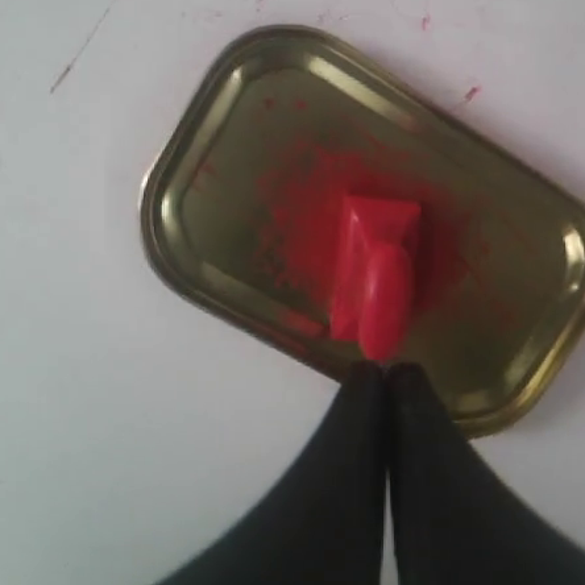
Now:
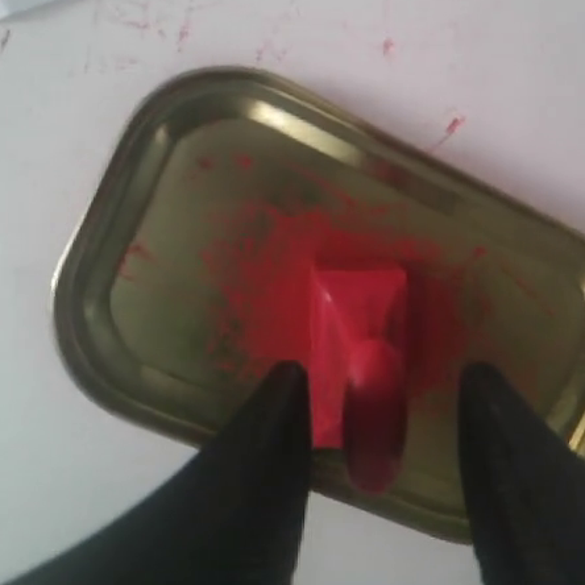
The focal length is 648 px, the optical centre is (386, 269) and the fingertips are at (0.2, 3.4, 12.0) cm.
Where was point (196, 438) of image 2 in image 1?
[242, 324]
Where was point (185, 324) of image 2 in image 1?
[239, 232]
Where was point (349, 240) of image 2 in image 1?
[377, 178]
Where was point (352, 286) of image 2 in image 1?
[376, 211]
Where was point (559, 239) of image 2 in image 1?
[549, 195]
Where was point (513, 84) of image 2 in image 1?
[526, 64]
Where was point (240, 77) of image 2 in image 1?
[304, 35]
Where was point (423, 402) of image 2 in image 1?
[422, 320]
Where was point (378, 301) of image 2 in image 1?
[397, 225]
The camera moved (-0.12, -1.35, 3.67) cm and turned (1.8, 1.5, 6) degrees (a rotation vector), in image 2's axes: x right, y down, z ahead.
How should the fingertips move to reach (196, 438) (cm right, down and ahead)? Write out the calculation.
Match in image 1: (242, 324)
Lens distortion: small
Without the rotation = (242, 324) rotated by (-1.8, -1.5, -6) degrees = (231, 361)
Disparity in y = 361 - 438 = -77 px
Pixels from centre = 361 - 269 = 92 px
Depth = (focal length * move down - pixels from centre * move ahead) / disparity = (648 * (-1.35) - 92 * 3.67) / (-77) = (-874.8 - 337.64) / (-77) = -1212.44 / (-77) = 15.7 cm
Right of the camera = (x - centre x) * depth / focal length = (196 - 386) * 15.7 / 648 = -4.6 cm
Down from the camera = (y - centre y) * depth / focal length = (438 - 269) * 15.7 / 648 = 4.1 cm
Offset = (right, down, depth) - fingertips = (-4.6, 4.1, 15.7) - (0.2, 3.4, 12.0) = (-4.8, 0.7, 3.7) cm
Between the fingers? no
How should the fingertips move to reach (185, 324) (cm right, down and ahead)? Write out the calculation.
Match in image 1: (239, 232)
Lens distortion: small
Without the rotation = (239, 232) rotated by (-1.8, -1.5, -6) degrees = (219, 269)
Disparity in y = 269 - 324 = -55 px
Pixels from centre = 269 - 269 = 0 px
Depth = (focal length * move down - pixels from centre * move ahead) / disparity = (648 * (-1.35) - 0 * 3.67) / (-55) = (-874.8 - 0) / (-55) = -874.8 / (-55) = 15.9 cm
Right of the camera = (x - centre x) * depth / focal length = (185 - 386) * 15.9 / 648 = -4.9 cm
Down from the camera = (y - centre y) * depth / focal length = (324 - 269) * 15.9 / 648 = 1.3 cm
Offset = (right, down, depth) - fingertips = (-4.9, 1.3, 15.9) - (0.2, 3.4, 12.0) = (-5.1, -2.1, 3.9) cm
Between the fingers? no
